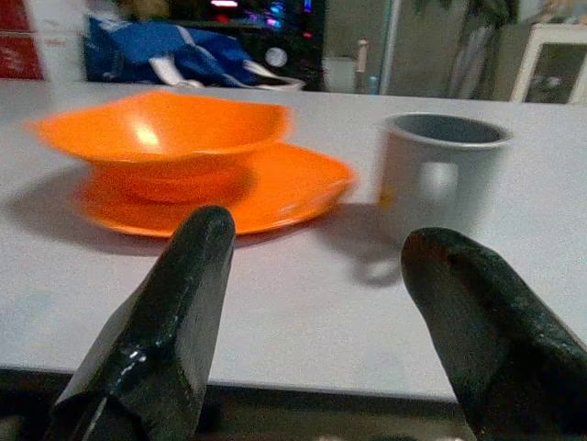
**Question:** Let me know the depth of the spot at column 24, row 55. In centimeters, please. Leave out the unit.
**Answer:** 77.8

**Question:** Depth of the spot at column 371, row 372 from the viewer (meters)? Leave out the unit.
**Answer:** 0.164

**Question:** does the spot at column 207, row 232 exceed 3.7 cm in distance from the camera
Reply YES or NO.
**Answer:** YES

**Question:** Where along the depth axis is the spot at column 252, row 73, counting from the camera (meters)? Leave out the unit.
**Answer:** 0.896

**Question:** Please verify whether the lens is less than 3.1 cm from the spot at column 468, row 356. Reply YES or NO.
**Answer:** NO

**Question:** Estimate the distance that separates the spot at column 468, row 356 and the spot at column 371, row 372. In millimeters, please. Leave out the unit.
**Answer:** 99

